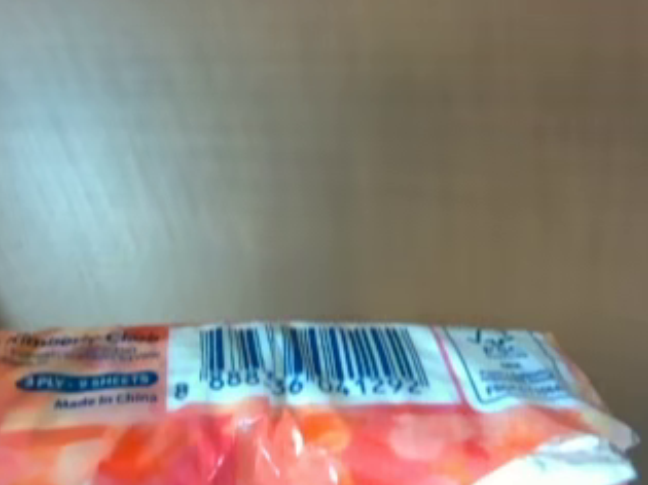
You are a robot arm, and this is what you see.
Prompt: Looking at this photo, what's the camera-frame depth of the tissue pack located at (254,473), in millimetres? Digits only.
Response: 60

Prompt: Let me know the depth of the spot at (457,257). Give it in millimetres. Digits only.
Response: 133

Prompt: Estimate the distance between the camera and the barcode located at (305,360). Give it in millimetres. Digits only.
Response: 69

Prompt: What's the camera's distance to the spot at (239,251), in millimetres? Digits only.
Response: 141

